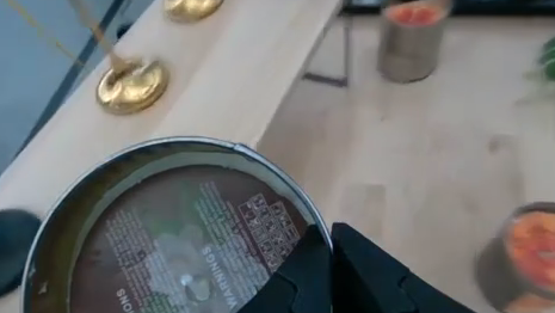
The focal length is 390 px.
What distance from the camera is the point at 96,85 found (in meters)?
0.385

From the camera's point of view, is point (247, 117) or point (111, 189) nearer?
point (111, 189)

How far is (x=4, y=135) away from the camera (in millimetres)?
1901

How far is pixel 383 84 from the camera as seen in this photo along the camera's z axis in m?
0.520

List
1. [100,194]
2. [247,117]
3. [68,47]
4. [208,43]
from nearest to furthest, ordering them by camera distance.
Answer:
[100,194]
[247,117]
[208,43]
[68,47]

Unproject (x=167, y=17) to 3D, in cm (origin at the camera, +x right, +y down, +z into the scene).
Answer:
(-11.9, -15.0, 42.6)

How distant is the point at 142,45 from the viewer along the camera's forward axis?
408mm

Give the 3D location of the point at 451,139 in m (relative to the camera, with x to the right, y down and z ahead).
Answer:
(0.207, -0.020, 0.454)

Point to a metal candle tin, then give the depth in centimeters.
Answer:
(172, 238), 12.0 centimeters

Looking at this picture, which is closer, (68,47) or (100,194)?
(100,194)

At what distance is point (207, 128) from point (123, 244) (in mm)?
215

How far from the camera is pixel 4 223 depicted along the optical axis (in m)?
0.300

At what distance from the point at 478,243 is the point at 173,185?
35.9 cm

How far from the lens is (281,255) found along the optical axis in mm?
114

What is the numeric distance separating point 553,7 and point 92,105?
595 millimetres

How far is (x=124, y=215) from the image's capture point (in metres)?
0.124

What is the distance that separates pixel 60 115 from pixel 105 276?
0.987ft

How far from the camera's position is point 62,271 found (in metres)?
0.122
